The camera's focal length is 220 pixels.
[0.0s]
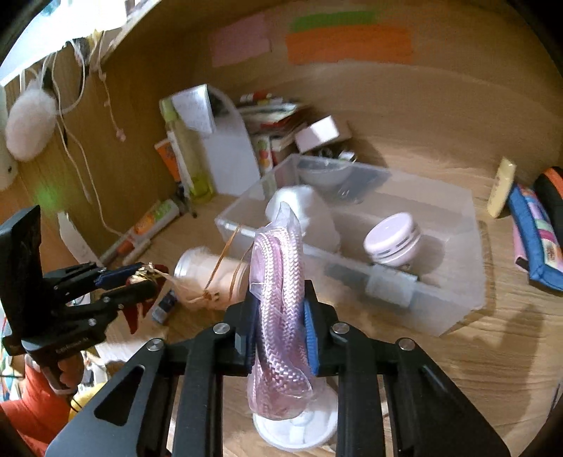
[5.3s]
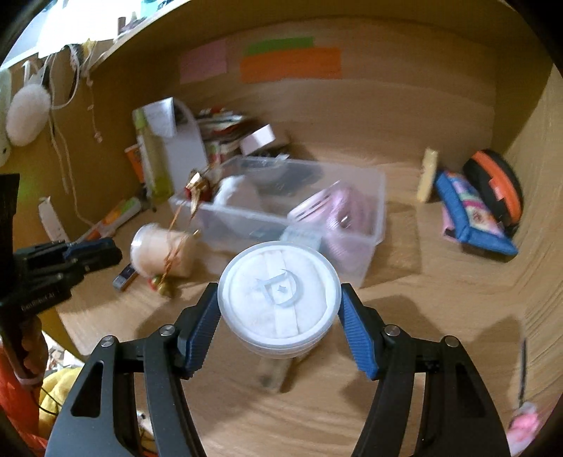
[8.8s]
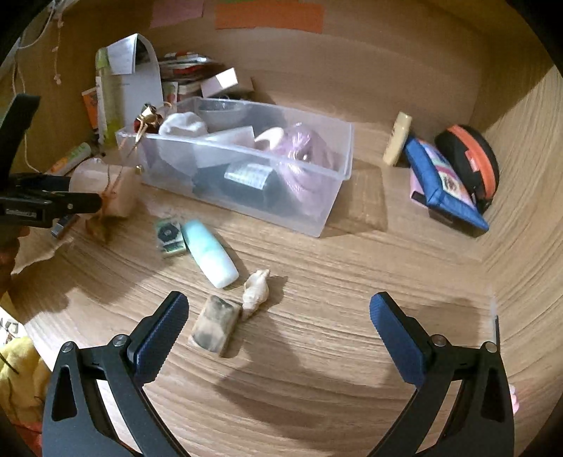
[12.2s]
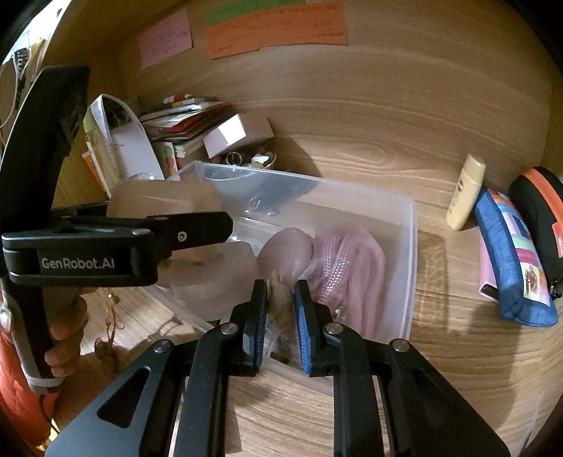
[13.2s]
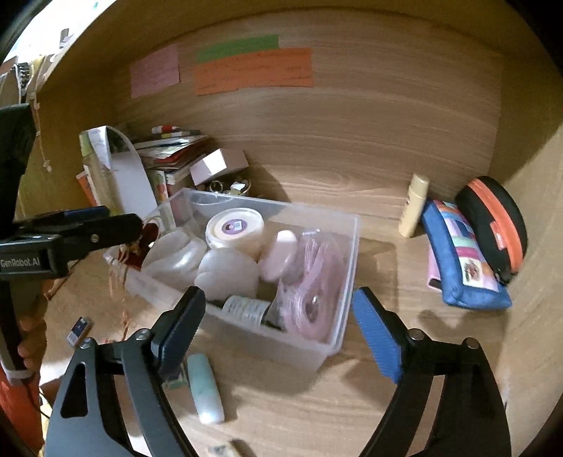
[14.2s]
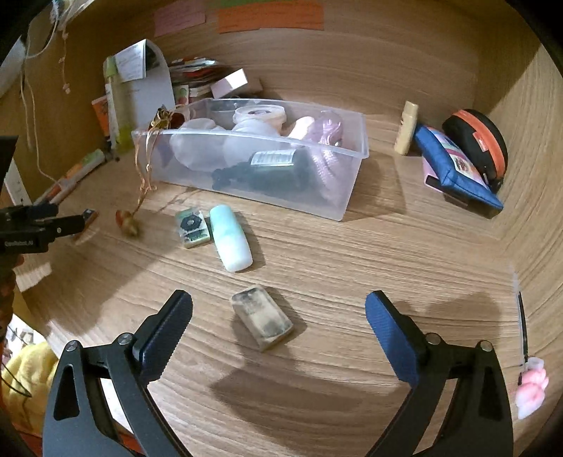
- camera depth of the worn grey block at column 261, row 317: 12.4 cm.
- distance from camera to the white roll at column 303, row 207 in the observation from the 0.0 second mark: 19.5 cm.
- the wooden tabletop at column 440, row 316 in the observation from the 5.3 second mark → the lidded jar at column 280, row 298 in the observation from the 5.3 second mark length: 19.0 cm.
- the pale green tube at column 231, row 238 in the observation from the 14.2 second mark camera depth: 16.6 cm.
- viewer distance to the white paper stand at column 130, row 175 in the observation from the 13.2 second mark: 29.8 cm.
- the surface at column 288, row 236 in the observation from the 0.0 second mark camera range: 11.7 cm.
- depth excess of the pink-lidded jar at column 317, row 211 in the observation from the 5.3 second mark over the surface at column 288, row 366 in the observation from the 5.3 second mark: 8.9 cm.
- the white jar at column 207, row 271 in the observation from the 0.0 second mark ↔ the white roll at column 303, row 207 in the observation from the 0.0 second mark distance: 10.5 cm.
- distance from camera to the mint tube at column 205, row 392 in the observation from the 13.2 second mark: 14.3 cm.
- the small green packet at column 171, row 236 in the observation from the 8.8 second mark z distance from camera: 17.2 cm.
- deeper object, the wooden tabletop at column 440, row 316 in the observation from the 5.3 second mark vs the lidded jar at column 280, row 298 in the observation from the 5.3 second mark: The wooden tabletop.
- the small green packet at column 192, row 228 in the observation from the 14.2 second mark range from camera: 17.5 cm.
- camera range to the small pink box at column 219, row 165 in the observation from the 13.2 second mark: 30.5 cm.
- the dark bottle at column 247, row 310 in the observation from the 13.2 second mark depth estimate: 17.5 cm.
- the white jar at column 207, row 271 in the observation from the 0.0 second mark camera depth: 19.2 cm.
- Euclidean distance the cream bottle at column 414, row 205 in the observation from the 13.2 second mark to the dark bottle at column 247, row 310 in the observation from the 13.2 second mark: 26.4 cm.
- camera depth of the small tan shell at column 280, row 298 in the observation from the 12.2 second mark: 11.9 cm.
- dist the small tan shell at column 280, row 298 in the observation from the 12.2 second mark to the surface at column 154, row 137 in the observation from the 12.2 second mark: 26.5 cm.
